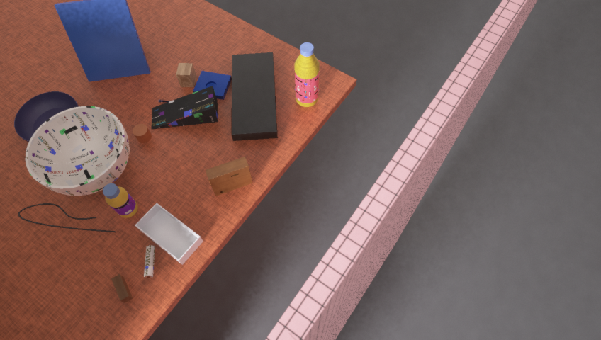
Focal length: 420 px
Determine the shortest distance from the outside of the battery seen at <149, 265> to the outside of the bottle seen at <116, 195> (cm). about 9.1 centimeters
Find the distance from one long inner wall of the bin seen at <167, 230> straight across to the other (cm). about 6.1 centimeters
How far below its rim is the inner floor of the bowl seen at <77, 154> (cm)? about 10.6 centimeters
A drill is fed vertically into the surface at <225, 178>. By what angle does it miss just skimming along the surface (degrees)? about 1 deg
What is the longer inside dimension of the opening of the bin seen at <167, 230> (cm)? about 12.8 centimeters
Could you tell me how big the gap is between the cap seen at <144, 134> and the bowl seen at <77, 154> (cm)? about 3.0 centimeters
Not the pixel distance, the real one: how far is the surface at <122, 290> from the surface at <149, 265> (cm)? about 7.0 centimeters
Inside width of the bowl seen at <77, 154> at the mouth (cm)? about 19.9 centimeters
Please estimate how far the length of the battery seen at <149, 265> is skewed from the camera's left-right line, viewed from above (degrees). about 85 deg
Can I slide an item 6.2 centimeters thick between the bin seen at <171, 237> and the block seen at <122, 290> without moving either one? yep
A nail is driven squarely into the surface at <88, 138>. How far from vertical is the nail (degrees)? about 49 deg
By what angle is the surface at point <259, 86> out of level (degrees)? about 0 deg
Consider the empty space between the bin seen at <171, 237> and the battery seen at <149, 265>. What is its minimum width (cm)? about 0.7 centimeters
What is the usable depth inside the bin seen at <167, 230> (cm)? about 2.9 centimeters
